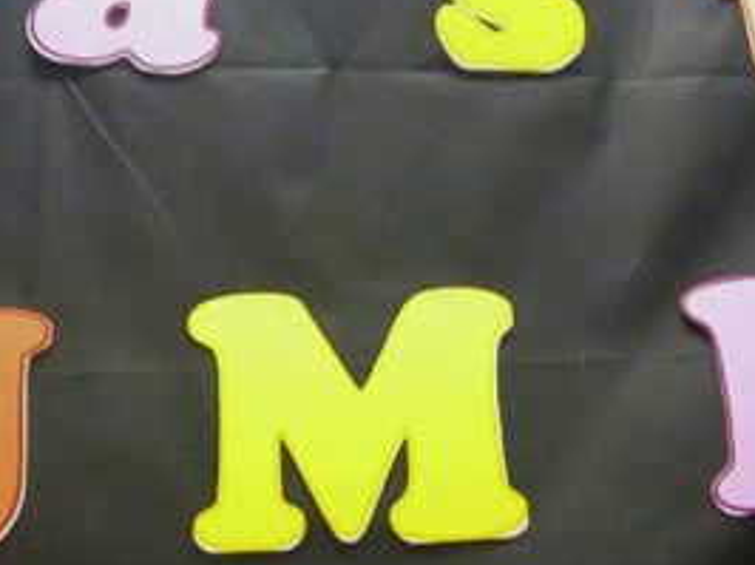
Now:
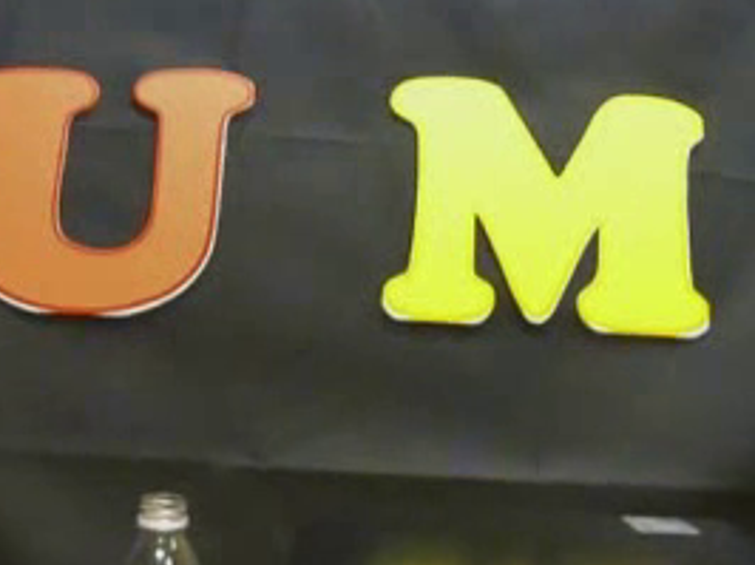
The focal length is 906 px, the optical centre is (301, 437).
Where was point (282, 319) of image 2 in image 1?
[99, 559]
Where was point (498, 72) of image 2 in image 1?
[295, 282]
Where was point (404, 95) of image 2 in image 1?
[202, 317]
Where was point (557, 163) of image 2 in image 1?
[360, 374]
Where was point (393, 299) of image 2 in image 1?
[203, 533]
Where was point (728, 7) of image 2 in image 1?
[535, 170]
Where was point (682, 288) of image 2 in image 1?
[497, 487]
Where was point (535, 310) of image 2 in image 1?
[347, 530]
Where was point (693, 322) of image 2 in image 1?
[512, 521]
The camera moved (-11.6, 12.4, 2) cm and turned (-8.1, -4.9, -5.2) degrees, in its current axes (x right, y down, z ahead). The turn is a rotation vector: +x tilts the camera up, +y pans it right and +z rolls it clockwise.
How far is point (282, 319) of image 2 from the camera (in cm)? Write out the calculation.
In image 1: (99, 559)
Lens distortion: too large to triangulate
Estimated depth ≈ 88.6 cm
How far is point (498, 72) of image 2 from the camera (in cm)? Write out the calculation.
In image 1: (295, 282)
Lens distortion: too large to triangulate
Estimated depth ≈ 87.7 cm
